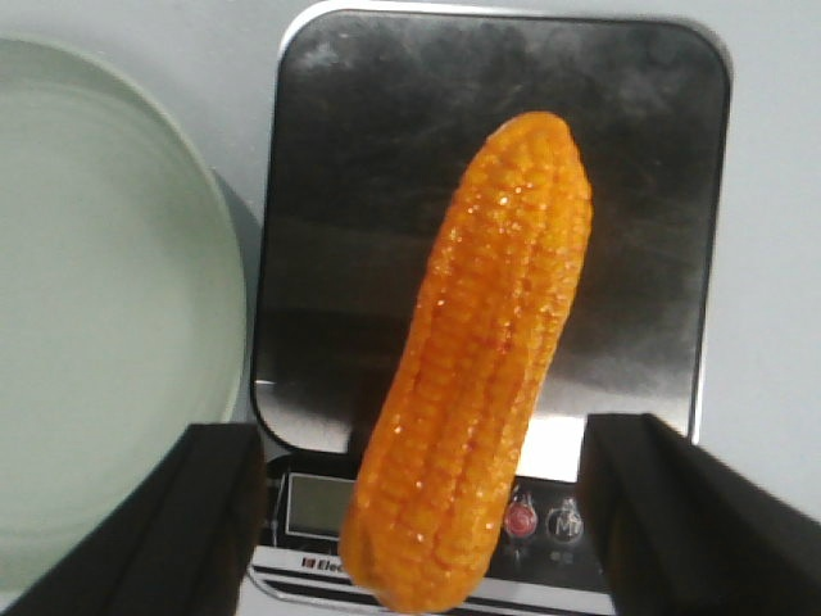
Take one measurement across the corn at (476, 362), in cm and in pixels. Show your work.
Physical span ≈ 3.7 cm
Edge pixels: (407, 341), (541, 383)
Apparent span = √((541 − 407)² + (383 − 341)²) = 140 px
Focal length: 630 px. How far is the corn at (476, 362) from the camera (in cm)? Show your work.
Depth = focal length × physical span ÷ apparent span = 630 × 3.7 ÷ 140 = 16.6 cm
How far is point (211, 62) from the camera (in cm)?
24.6
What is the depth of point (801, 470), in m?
0.22
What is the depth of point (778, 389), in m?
0.22
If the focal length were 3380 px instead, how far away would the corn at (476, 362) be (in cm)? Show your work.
Depth = focal length × physical span ÷ apparent span = 3380 × 3.7 ÷ 140 = 89.3 cm
